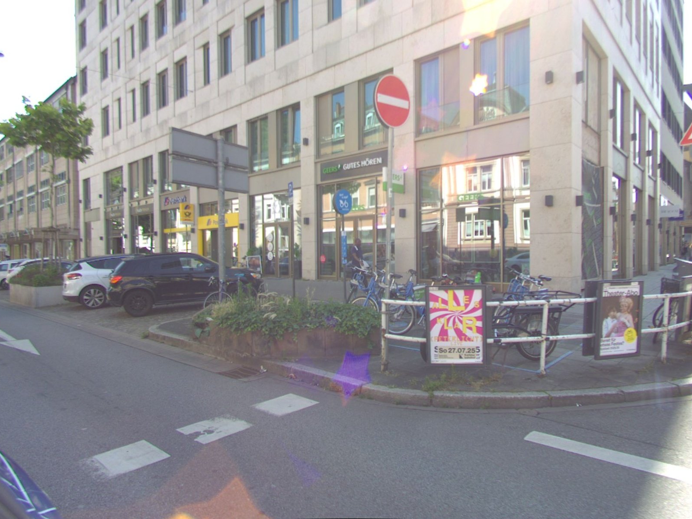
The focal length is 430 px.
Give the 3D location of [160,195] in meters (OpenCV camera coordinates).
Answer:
(-11.95, -4.00, 28.04)

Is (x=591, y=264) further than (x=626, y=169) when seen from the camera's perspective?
No

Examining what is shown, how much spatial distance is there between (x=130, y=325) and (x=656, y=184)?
26.7 metres

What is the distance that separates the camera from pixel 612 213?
14818 mm

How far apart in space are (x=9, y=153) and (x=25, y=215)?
12.7 meters

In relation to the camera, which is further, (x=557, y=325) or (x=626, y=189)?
(x=626, y=189)

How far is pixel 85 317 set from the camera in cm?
1212

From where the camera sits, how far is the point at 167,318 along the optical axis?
1120 cm

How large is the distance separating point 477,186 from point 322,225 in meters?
24.3

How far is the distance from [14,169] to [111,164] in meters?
30.8

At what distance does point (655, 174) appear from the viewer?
77.9 ft

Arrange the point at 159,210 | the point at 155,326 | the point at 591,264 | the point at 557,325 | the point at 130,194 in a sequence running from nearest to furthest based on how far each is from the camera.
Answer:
the point at 557,325 < the point at 155,326 < the point at 591,264 < the point at 159,210 < the point at 130,194

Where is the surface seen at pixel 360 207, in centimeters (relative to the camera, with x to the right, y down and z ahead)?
(169, -562, 4803)

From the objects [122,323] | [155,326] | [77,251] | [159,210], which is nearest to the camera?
[155,326]

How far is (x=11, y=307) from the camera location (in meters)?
15.8

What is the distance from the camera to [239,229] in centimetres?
2198

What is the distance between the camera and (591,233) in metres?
13.9

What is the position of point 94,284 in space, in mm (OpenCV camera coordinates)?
(-7843, 769, 13632)

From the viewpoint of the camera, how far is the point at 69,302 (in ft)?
44.0

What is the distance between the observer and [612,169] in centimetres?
1504

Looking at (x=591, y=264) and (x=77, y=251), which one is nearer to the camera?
(x=591, y=264)

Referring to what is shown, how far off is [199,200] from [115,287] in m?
14.1

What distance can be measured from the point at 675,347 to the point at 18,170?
64.7 metres
